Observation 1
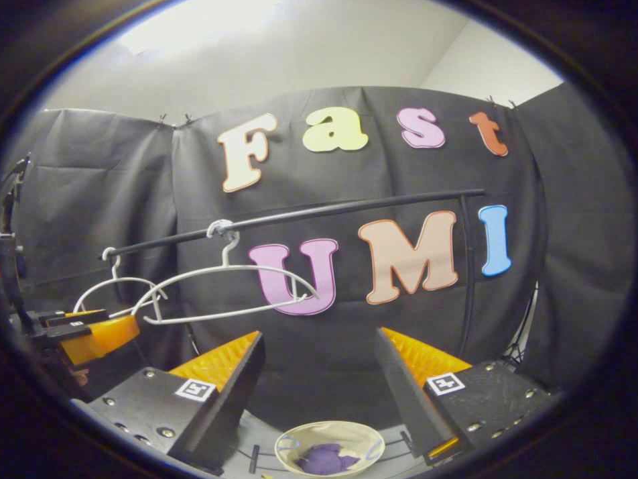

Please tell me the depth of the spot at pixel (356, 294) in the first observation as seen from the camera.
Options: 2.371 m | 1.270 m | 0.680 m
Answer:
0.680 m
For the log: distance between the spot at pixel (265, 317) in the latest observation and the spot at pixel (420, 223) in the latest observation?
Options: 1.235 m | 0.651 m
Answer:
0.651 m
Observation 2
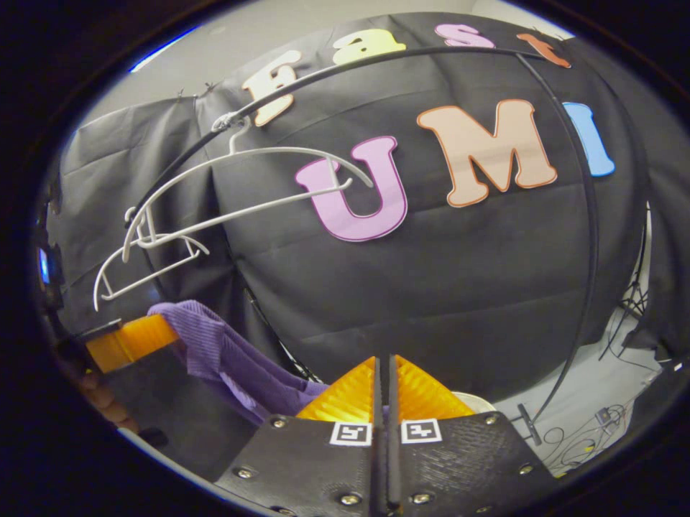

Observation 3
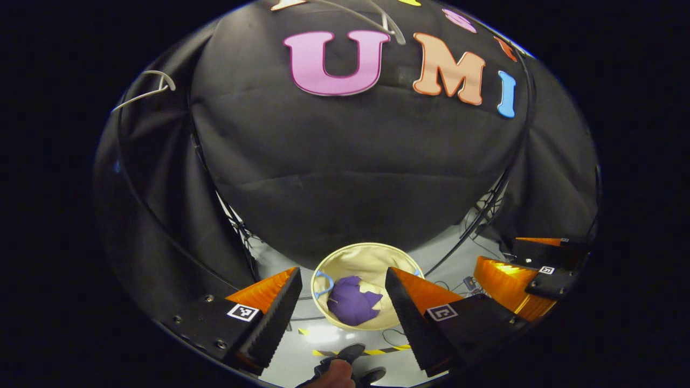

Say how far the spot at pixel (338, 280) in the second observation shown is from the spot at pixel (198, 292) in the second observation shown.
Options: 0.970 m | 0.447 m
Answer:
0.447 m
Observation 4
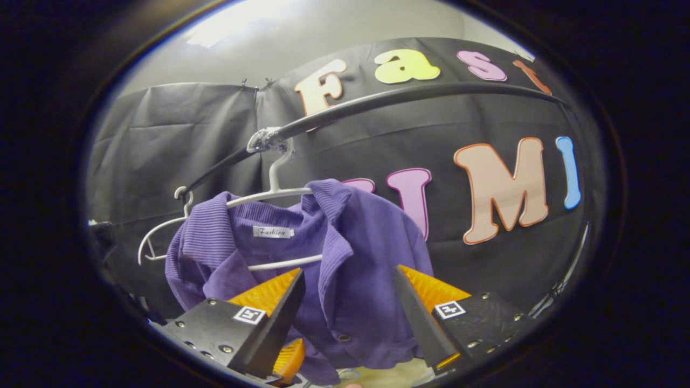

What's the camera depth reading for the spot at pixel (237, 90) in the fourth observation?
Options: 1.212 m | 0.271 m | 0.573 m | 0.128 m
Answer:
0.573 m
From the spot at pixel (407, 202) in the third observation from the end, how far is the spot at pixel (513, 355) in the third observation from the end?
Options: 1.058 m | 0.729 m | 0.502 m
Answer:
0.729 m
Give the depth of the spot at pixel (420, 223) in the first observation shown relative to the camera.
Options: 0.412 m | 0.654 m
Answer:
0.654 m
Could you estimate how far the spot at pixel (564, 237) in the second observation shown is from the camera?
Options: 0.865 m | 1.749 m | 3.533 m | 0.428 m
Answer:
0.428 m
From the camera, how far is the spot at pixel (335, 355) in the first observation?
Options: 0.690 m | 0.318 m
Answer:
0.690 m
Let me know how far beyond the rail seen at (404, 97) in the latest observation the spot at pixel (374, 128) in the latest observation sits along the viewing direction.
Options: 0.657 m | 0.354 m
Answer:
0.354 m
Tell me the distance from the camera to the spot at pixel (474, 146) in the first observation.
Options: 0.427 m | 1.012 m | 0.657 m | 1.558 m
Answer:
0.657 m
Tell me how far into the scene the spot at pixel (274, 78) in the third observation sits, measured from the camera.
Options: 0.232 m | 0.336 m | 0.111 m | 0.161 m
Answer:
0.336 m
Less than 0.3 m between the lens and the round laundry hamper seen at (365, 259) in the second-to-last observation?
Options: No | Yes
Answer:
No
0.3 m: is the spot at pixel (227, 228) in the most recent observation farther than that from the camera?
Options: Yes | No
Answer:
No
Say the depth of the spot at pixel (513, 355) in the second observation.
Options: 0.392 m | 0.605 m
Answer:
0.605 m
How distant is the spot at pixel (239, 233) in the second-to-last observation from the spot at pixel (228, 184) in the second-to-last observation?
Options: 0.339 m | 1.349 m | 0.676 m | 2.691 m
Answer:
0.339 m
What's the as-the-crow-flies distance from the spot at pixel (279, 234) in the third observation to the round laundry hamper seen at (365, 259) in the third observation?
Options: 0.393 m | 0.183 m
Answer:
0.393 m
